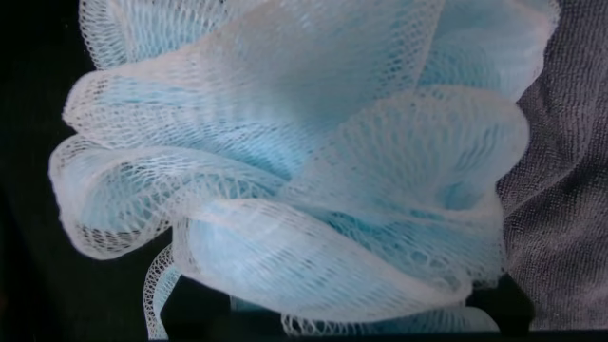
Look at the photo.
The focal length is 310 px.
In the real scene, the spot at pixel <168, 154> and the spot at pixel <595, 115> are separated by 0.16 m, point to point.
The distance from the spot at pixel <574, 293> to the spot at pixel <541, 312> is 0.02 m.
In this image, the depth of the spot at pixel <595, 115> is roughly 0.12 m.
